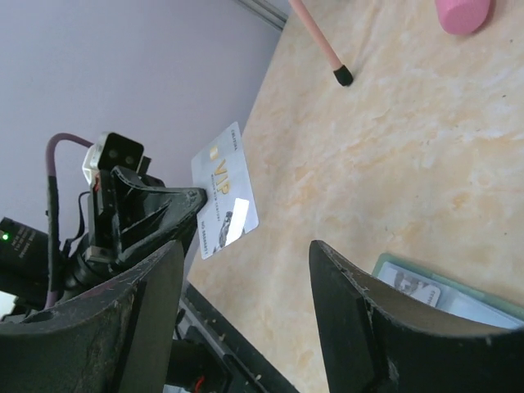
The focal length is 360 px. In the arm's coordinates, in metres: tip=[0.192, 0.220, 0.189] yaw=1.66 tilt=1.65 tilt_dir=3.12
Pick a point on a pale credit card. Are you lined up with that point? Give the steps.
Pale credit card: at (228, 216)
Going straight down, the gripper lands at: (495, 351)
Offset right in the image ≈ -0.046 m
Offset up in the image ≈ 0.065 m
Image right, in the arm's axes = (cos(yaw), sin(yaw)) = (cos(1.66), sin(1.66)) = (-0.089, 0.996)
Image up, in the arm's axes = (-sin(yaw), cos(yaw)) = (-0.996, -0.089)
Move = offset right × image right + offset up × image up = -0.046 × (-0.089, 0.996) + 0.065 × (-0.996, -0.089) = (-0.061, -0.052) m
Target = tip + move = (0.192, 0.220) + (-0.061, -0.052) = (0.131, 0.168) m
Length of the move = √((-0.061)² + (-0.052)²) = 0.080 m
Lined up (within 0.02 m)? 0.080 ≥ 0.02, so no
